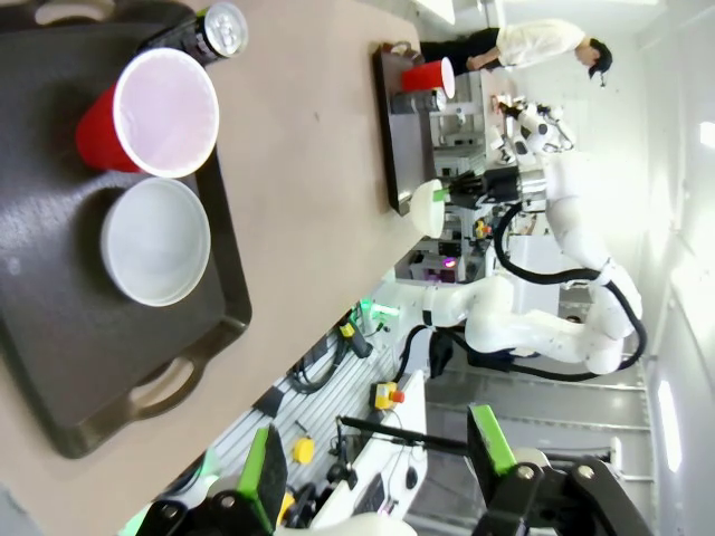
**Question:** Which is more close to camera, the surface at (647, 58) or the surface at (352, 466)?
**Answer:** the surface at (352, 466)

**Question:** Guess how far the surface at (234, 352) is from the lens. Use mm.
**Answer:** about 521 millimetres

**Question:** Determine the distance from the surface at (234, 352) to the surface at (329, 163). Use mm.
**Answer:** about 355 millimetres

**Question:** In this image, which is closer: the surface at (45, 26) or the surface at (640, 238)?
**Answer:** the surface at (45, 26)

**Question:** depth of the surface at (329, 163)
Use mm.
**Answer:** about 678 millimetres

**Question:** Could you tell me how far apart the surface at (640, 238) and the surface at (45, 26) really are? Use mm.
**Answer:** about 5788 millimetres

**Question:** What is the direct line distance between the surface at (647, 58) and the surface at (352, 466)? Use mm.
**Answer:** about 5294 millimetres

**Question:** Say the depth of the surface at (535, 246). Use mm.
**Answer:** about 3154 millimetres

